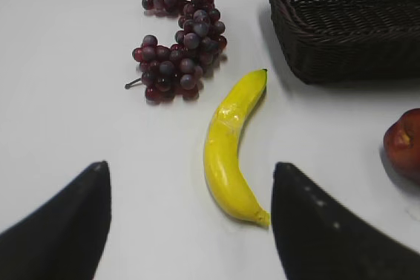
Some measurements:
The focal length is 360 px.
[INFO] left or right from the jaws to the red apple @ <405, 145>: Right.
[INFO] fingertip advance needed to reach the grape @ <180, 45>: 368 mm.
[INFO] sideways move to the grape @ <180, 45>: Left 8 mm.
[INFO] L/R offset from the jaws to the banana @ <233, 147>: Right 48 mm.
